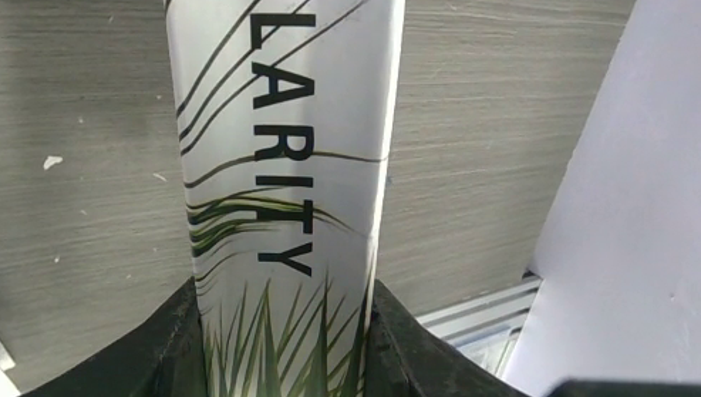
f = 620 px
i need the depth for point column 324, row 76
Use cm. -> 8.8 centimeters
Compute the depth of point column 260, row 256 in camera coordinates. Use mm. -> 103 millimeters
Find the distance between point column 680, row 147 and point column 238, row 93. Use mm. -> 600 millimeters
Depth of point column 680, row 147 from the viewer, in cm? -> 59.7 centimeters
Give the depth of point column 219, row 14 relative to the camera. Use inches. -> 3.3 inches
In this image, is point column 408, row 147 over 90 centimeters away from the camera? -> no
